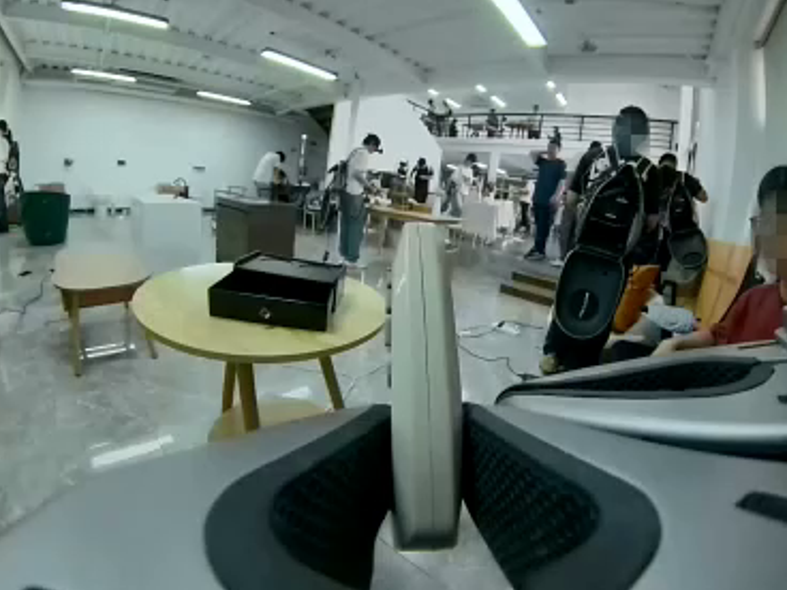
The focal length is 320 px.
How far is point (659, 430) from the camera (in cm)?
6.4
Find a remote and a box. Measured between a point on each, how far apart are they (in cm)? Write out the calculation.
Remote: pixel (422, 387), depth ≈ 9.9 cm
Box: pixel (279, 289), depth ≈ 77.4 cm
Gap across the image ≈ 36.9 cm
Depth gap = 77.4 - 9.9 = 67.5 cm
Total distance = √(gap across the image² + depth gap²) = √(36.9² + 67.5²) = 76.9 cm
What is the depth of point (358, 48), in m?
3.980
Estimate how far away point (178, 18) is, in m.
2.943
